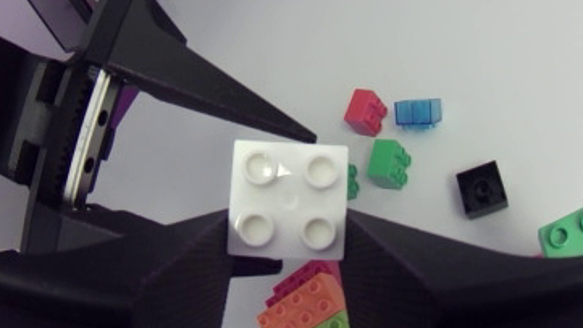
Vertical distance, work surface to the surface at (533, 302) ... 22cm
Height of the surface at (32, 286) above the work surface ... 26cm
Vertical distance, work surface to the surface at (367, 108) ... 3cm
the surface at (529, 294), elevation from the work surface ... 22cm
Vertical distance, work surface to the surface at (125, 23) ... 24cm
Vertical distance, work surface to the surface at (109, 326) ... 25cm
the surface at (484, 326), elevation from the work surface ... 22cm
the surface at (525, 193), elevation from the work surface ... 0cm
